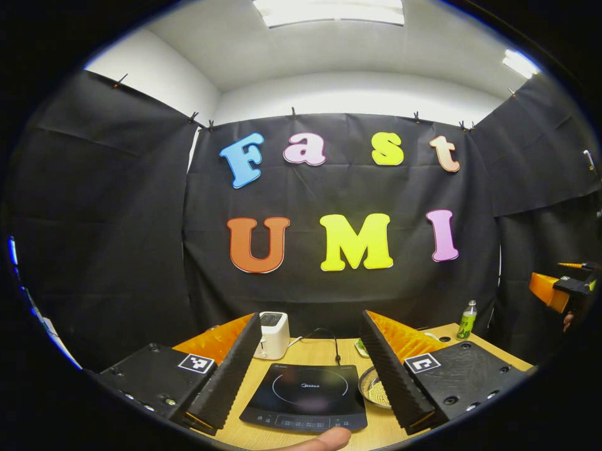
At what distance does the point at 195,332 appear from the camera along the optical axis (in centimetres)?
80.1

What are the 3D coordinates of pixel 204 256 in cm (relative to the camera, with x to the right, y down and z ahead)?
(-49.4, 17.5, 92.4)

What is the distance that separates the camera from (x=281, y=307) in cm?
85.5

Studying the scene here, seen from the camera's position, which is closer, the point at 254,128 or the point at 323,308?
the point at 323,308

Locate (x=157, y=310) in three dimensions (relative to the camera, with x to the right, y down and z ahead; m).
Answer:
(-0.677, 0.436, 0.668)

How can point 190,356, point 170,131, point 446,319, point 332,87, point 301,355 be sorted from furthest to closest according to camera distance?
1. point 332,87
2. point 170,131
3. point 446,319
4. point 301,355
5. point 190,356

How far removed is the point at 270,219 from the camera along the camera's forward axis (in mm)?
970

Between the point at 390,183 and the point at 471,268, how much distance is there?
0.697 metres

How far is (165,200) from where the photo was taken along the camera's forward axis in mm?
868

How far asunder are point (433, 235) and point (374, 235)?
315 millimetres

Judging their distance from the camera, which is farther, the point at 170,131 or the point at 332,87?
the point at 332,87

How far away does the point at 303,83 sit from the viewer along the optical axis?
1629mm

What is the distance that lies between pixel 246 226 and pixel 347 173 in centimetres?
60.1

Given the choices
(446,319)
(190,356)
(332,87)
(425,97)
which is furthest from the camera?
(332,87)

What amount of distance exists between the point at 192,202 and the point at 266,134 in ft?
2.059

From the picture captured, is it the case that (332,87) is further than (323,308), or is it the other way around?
(332,87)

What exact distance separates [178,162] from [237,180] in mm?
408

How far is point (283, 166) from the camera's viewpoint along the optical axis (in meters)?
1.045

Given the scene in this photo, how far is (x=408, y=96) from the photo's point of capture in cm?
121.2

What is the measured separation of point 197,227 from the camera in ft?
3.176

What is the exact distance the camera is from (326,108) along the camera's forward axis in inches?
46.29

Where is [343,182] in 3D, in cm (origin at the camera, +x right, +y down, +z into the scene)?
(21.9, -25.3, 99.6)

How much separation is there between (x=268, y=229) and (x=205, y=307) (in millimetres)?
571
